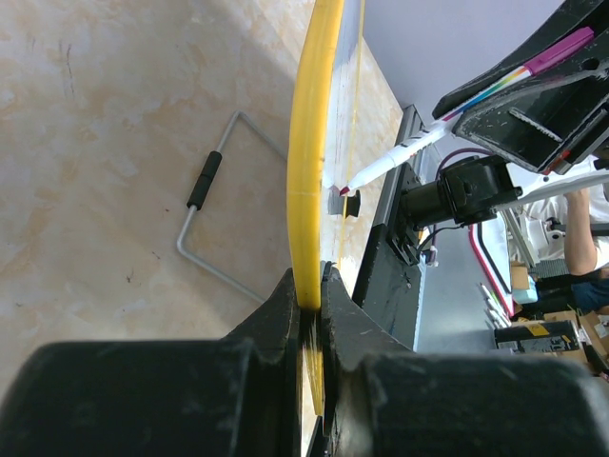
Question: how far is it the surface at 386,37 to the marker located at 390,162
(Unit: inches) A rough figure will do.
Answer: 24

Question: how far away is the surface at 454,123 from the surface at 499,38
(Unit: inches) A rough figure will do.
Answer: 23

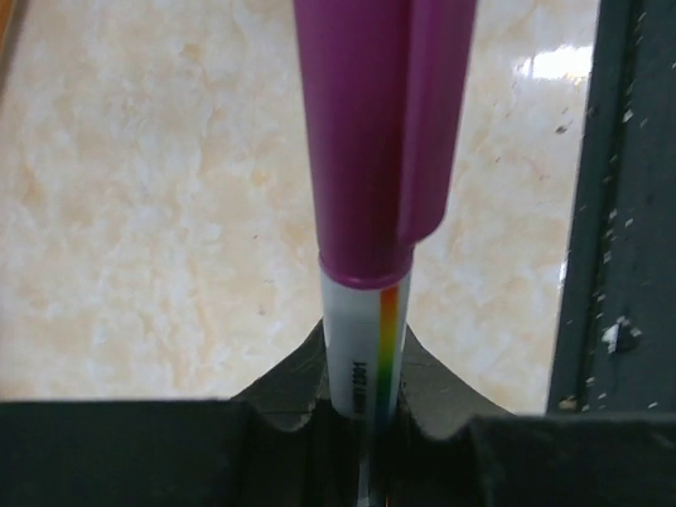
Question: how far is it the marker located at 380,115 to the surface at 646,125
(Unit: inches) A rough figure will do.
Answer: 11

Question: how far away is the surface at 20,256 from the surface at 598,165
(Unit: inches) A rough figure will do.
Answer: 19

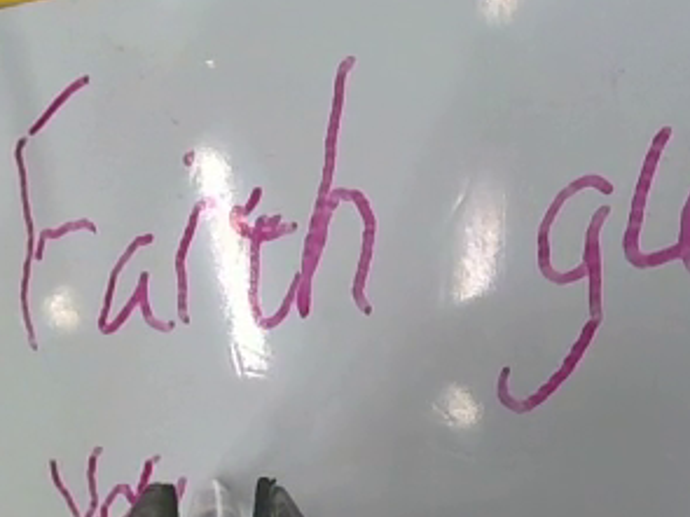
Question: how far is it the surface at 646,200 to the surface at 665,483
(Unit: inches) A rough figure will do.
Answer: 2

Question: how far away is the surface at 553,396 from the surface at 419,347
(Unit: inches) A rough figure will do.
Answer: 1

